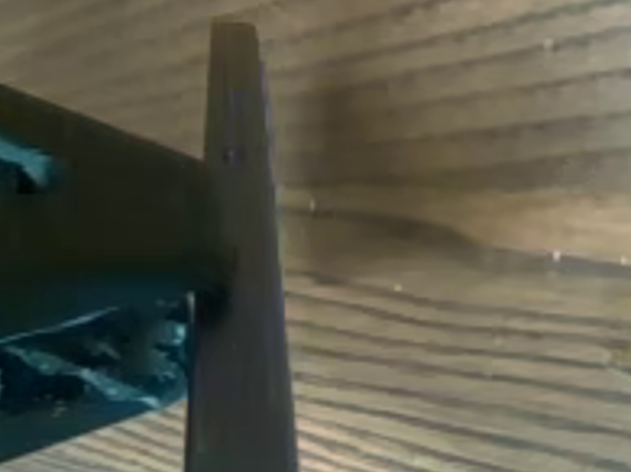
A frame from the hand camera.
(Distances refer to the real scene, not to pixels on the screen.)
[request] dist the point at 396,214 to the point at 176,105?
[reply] The 3D distance between the point at 396,214 and the point at 176,105 comes to 6.3 cm.
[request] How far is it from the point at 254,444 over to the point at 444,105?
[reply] A string stretched from the point at 254,444 to the point at 444,105 would measure 12.9 cm.
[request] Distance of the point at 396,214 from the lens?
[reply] Relative to the camera, the point at 396,214 sits at a depth of 21.2 cm.
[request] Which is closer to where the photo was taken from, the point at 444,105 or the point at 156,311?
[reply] Of the two, the point at 444,105 and the point at 156,311, the one nearest the camera is the point at 156,311.
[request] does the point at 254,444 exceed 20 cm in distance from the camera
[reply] No.
